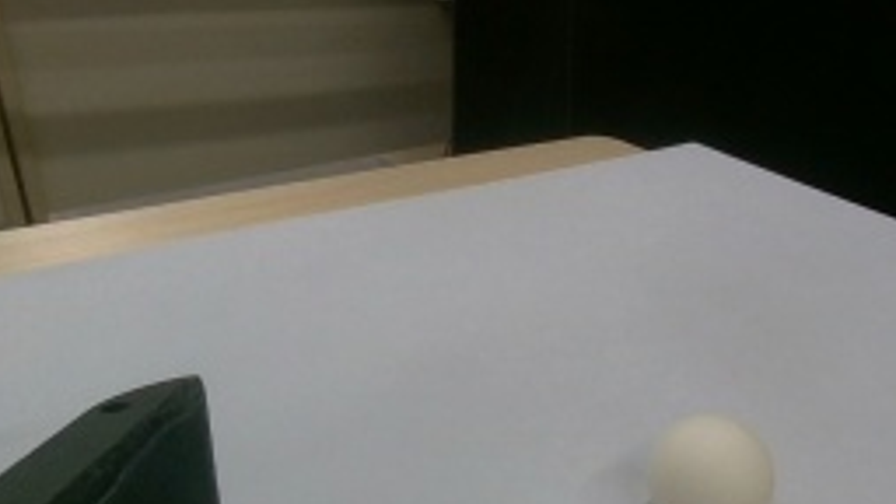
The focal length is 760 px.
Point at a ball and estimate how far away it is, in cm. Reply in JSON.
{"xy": [712, 474], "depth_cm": 22.9}
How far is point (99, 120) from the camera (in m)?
1.353
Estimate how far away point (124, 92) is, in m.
1.356
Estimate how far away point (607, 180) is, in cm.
53.5
